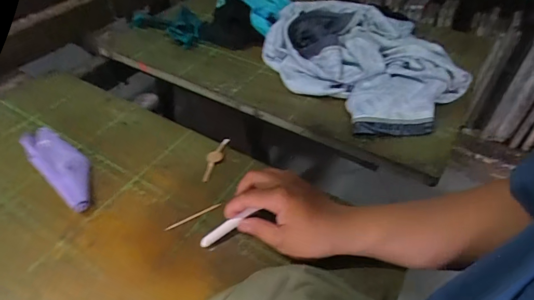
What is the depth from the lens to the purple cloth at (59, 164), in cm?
42.0
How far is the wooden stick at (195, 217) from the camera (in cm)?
37.6
